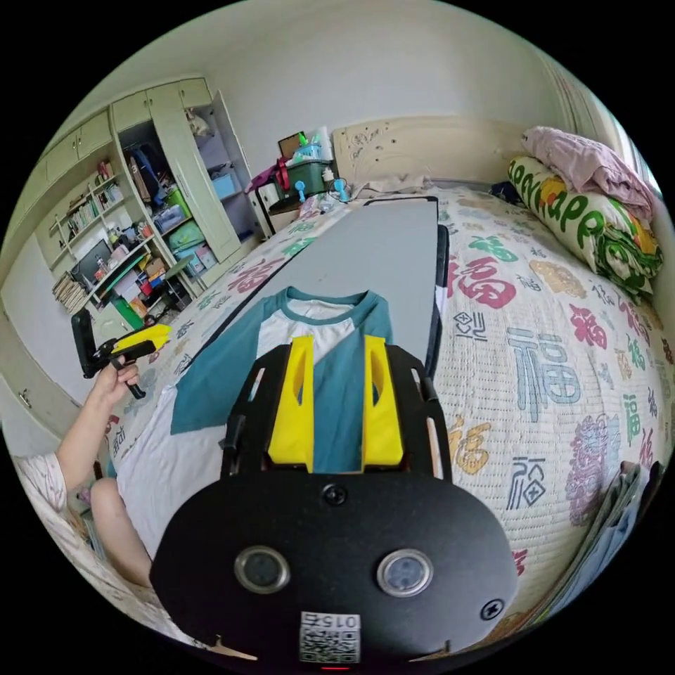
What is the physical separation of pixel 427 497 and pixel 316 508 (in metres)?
0.03

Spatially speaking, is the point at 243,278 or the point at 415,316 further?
the point at 243,278

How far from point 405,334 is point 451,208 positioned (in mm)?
1247

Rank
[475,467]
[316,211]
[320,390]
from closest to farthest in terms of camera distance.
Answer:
[475,467]
[320,390]
[316,211]

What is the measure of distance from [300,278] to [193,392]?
0.55 m

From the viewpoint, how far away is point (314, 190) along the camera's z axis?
206.9cm

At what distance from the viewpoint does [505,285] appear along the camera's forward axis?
1.565 feet

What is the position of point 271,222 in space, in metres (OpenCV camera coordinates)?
(-0.900, -1.651, 2.339)

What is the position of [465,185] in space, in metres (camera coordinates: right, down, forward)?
(1.402, -1.745, 1.502)

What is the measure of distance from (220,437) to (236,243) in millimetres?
3860

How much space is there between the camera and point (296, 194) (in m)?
2.18

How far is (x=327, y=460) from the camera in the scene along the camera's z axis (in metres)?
0.29

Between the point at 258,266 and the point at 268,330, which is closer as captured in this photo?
the point at 268,330

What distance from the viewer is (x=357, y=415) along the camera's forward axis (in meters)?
0.33

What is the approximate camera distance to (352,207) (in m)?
1.45

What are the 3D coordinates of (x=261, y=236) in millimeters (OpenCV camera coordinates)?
(-1552, -2172, 3529)

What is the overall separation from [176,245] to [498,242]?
12.872ft

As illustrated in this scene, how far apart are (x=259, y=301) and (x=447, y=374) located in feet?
2.10

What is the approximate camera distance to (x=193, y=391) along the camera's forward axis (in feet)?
1.55

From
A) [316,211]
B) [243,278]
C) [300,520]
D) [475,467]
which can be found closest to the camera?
[300,520]

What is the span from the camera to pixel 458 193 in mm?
1334

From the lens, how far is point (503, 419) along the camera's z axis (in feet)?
0.89

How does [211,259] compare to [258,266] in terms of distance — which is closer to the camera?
[258,266]
